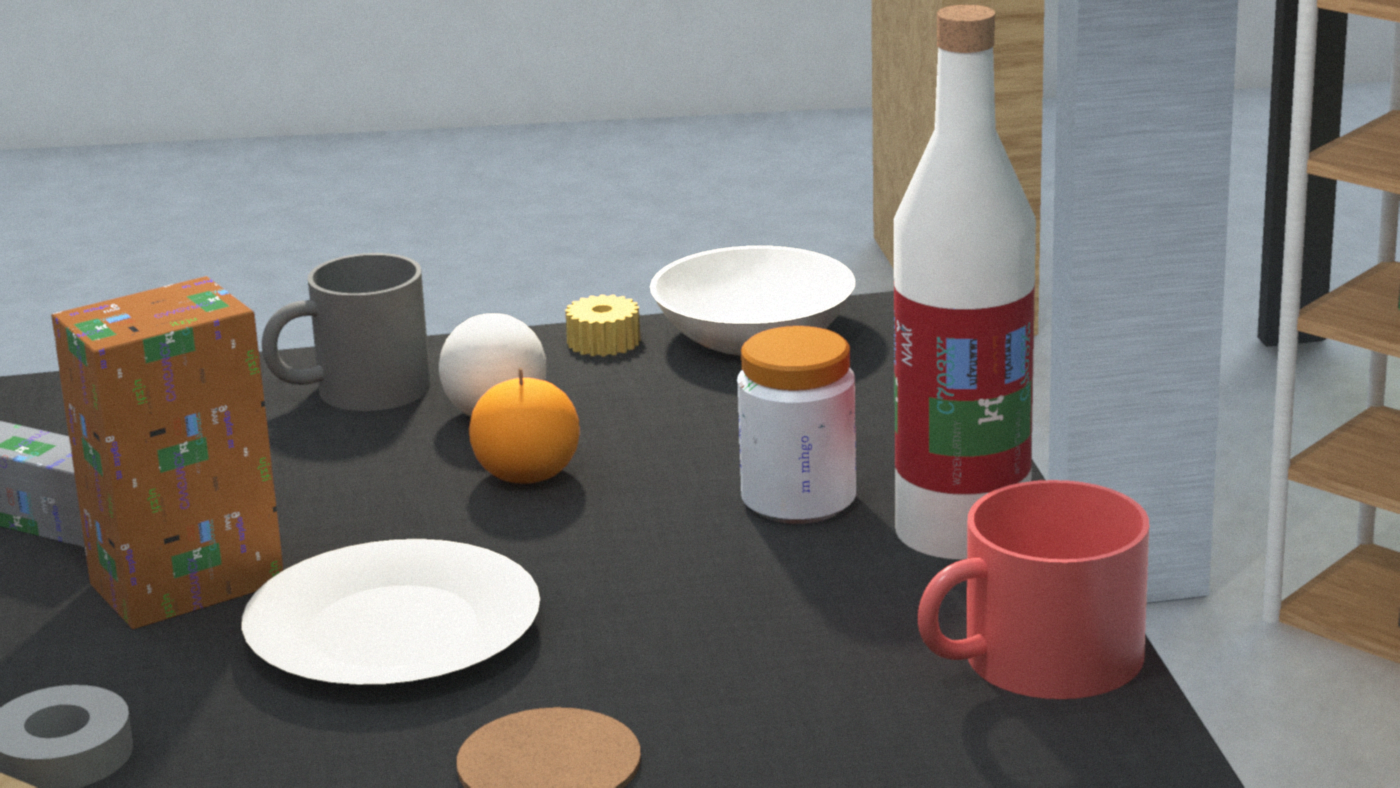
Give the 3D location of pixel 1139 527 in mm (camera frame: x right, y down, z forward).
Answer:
(223, 68, 1361)

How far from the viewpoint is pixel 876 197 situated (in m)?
4.209

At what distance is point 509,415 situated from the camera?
5.101 feet

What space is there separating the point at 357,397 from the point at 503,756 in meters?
0.438

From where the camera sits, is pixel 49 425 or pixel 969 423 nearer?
pixel 969 423

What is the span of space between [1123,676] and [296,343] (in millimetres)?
2741

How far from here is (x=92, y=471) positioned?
143.0cm

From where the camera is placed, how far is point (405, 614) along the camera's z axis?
1438 millimetres

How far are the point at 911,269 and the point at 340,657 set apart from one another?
14.35 inches

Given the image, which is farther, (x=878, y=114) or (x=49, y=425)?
(x=878, y=114)

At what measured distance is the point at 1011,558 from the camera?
4.333 feet

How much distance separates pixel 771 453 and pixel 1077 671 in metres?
0.249

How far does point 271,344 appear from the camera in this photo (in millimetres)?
1670

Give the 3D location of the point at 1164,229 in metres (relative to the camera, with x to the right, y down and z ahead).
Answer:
(0.513, -0.182, 2.956)

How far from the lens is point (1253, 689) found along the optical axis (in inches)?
116.87

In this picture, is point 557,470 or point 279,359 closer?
point 557,470

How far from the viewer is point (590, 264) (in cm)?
420.9
